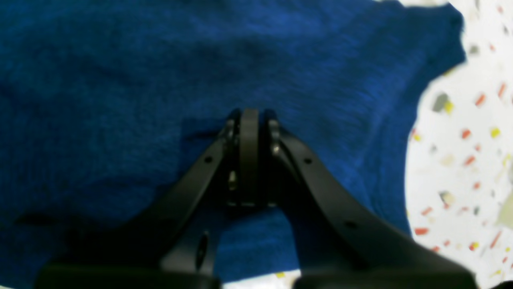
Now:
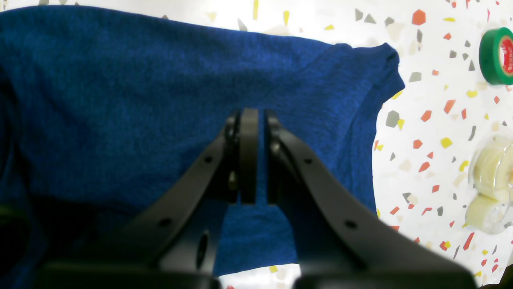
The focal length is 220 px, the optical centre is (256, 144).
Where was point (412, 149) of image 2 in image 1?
[458, 139]
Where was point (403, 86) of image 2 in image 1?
[461, 60]
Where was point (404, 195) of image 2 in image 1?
[439, 193]
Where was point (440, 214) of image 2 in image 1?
[475, 213]
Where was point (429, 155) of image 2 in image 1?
[476, 147]
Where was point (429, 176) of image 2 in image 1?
[472, 171]
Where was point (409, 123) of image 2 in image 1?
[459, 108]
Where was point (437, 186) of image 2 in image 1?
[479, 182]
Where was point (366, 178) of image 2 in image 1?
[398, 174]
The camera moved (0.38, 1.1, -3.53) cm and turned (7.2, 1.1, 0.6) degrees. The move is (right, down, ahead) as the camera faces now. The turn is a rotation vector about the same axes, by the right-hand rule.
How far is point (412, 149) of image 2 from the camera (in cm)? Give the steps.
In image 1: (458, 139)
Lens distortion: small
Corrected for the turn = (458, 139) rotated by (-7.2, -1.1, -0.6) degrees = (451, 165)
Parallax in x = 451 - 412 = 39 px
Pixels from centre = 451 - 256 = 195 px
Depth = (focal length · move right - pixels from centre · move ahead) / parallax = (220 · 0.38 - 195 · (-3.53)) / 39 = (83.6 - (-688.35)) / 39 = 771.95 / 39 = 19.8 cm
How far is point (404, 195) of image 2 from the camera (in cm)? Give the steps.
In image 1: (439, 193)
Lens distortion: small
Corrected for the turn = (439, 193) rotated by (-7.2, -1.1, -0.6) degrees = (439, 220)
Parallax in x = 439 - 404 = 35 px
Pixels from centre = 439 - 256 = 183 px
Depth = (focal length · move right - pixels from centre · move ahead) / parallax = (220 · 0.38 - 183 · (-3.53)) / 35 = (83.6 - (-645.99)) / 35 = 729.59 / 35 = 20.8 cm
